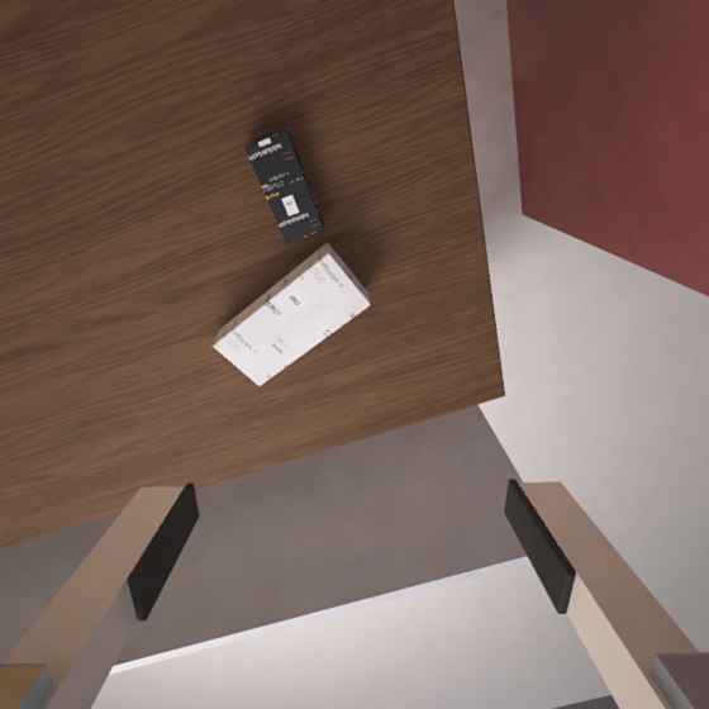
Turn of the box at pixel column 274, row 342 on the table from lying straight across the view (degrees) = 37°
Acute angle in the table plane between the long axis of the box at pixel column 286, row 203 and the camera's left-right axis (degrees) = 71°
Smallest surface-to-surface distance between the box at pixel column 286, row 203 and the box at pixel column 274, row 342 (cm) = 1.6 centimetres
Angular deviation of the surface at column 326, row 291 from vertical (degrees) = 90°
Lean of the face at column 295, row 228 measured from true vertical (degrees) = 90°
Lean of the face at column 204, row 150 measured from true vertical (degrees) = 90°
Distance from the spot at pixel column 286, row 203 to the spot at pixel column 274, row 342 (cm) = 13.4 centimetres
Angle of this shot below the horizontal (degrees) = 58°
